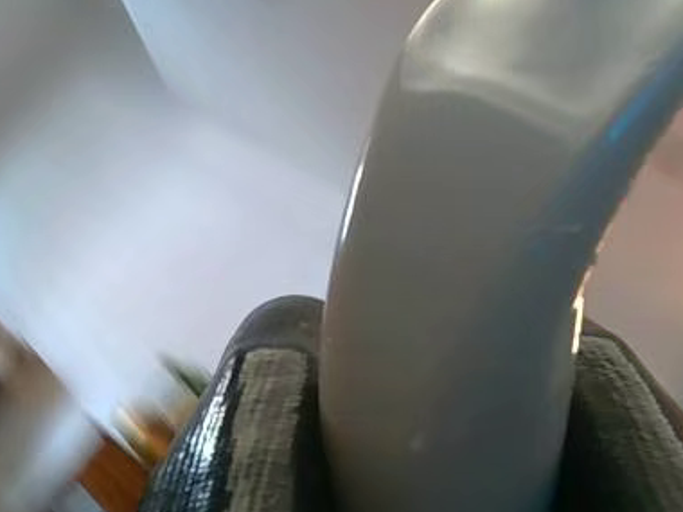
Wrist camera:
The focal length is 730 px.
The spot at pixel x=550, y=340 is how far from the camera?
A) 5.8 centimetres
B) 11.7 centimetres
A)
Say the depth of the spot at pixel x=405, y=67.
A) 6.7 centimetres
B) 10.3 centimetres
A)
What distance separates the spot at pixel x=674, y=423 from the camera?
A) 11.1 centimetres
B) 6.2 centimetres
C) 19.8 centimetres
B)
